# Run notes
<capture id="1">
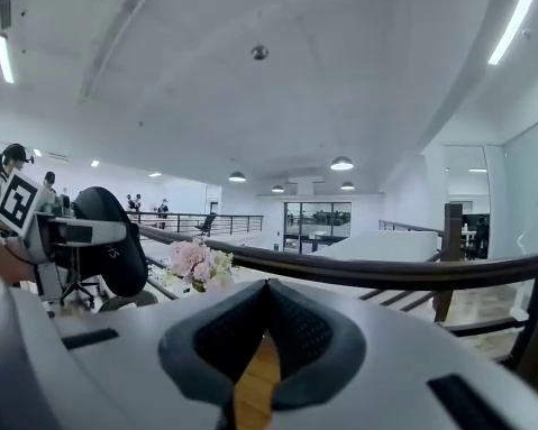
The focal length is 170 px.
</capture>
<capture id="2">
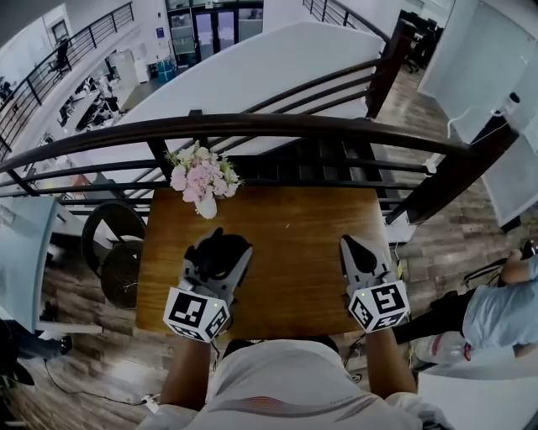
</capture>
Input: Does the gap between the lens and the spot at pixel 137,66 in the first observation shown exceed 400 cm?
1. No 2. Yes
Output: 1
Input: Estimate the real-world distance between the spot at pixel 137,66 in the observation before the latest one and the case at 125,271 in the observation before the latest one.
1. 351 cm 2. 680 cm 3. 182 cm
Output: 1
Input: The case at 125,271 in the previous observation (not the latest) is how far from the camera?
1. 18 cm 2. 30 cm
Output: 1
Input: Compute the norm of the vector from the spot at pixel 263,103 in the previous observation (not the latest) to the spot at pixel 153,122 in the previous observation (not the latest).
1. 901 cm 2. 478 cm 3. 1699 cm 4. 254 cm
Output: 4
